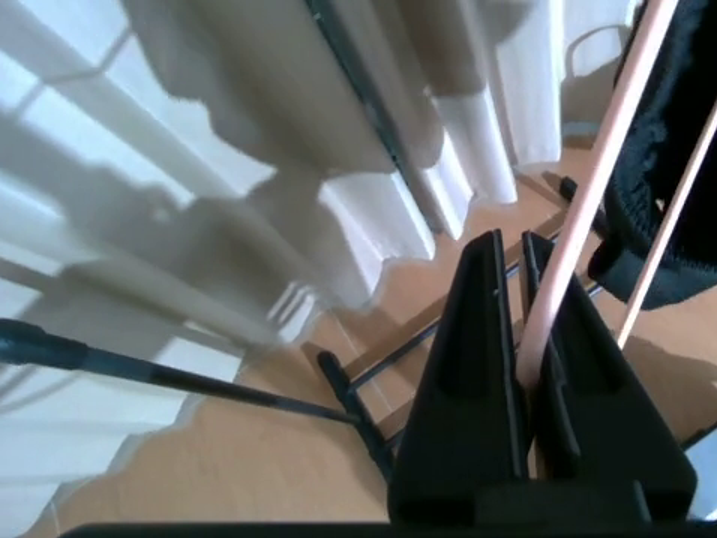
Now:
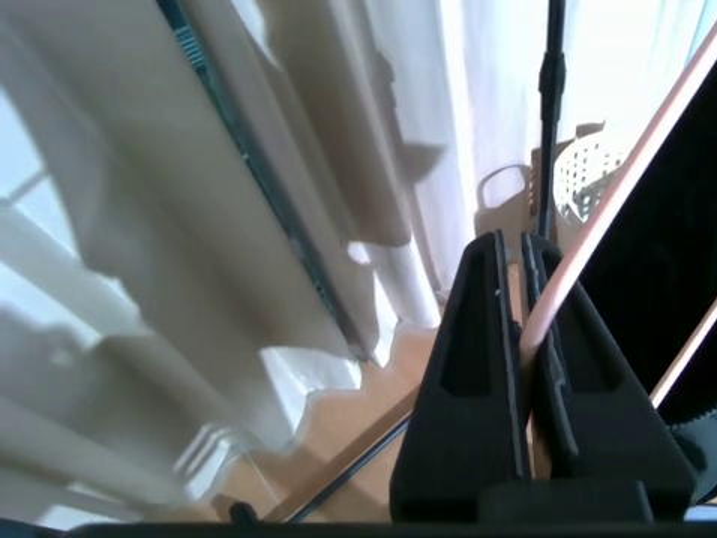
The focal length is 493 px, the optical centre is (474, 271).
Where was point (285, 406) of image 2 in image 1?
[363, 271]
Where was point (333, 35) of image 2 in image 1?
out of view
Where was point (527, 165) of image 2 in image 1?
[627, 26]
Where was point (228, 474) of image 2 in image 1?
[315, 325]
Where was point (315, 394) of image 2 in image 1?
[391, 261]
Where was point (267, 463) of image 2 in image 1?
[348, 320]
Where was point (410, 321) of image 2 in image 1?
[485, 195]
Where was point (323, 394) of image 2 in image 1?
[398, 262]
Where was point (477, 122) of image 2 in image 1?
out of view
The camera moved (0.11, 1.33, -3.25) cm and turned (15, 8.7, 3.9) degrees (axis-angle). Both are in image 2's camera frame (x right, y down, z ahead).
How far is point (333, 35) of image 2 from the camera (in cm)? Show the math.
In image 1: out of view, so can't triangulate
Estimated depth ≈ 68.2 cm
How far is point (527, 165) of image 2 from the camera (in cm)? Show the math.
In image 1: (627, 26)
Lens distortion: small
With the camera's turn undone = (627, 26) rotated by (-15, -8.7, -3.9) degrees = (527, 170)
Shift in y = 170 − 165 = 5 px, too small to triangulate
Estimated depth ≈ 120.3 cm
